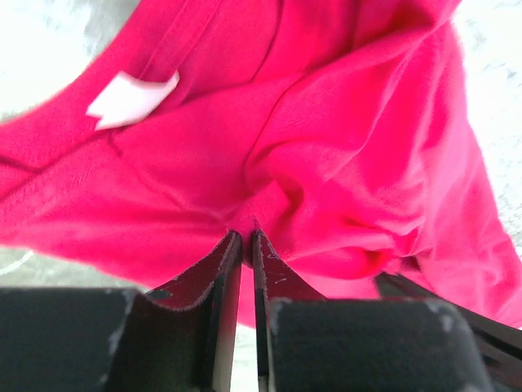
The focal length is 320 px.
what is distance of the white neck label to the camera
Give it in inches.
4.7 in.

Is it a move to the right to line the TCP up with the red cloth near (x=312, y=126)? Write 1 for yes and 0 for no.
1

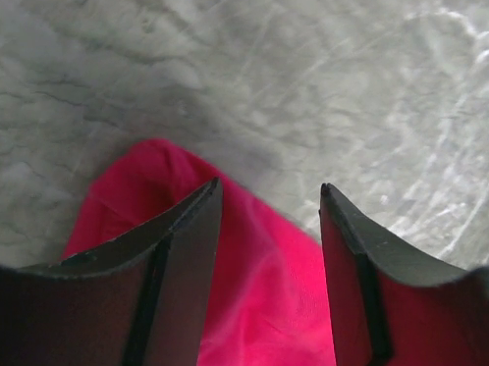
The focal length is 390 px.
what is distance of the red cloth near (x=268, y=319) to the camera
Give it in inches.
8.0 in.

